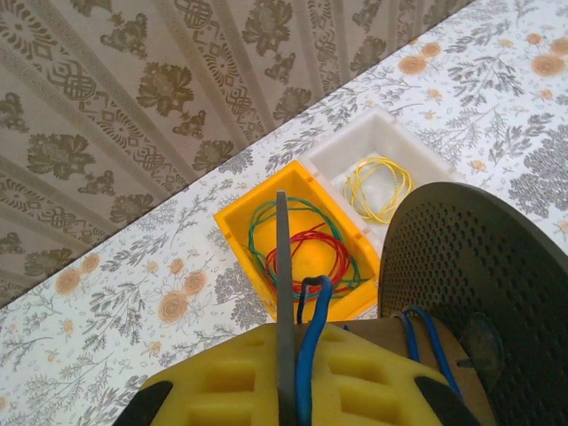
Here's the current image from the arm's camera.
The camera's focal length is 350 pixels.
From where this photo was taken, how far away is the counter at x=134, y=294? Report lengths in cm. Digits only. 47.1
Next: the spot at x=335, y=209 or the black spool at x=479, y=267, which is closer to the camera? black spool at x=479, y=267
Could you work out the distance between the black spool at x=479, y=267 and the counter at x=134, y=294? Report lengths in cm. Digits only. 46.3
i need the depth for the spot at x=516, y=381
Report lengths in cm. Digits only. 9.2
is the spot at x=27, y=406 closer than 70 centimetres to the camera Yes.
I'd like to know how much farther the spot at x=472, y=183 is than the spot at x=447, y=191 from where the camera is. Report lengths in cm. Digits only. 30.5
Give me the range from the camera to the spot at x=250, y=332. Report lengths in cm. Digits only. 8.6
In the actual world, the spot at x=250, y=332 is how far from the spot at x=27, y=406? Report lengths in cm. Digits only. 52.2
